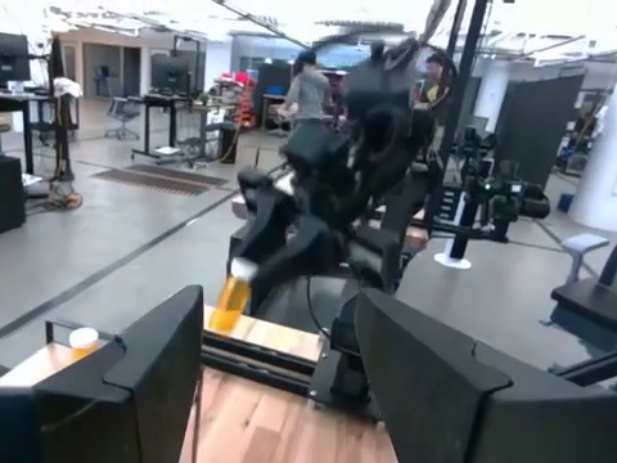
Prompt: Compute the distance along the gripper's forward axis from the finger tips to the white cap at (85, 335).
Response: 10.4 inches

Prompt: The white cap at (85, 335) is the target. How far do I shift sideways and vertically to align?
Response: left: 7.0 inches, down: 7.3 inches

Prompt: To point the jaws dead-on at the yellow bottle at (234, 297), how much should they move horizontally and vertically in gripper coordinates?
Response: left: 0.9 inches, down: 4.2 inches

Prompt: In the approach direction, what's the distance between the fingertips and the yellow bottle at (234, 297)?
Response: 7.9 inches

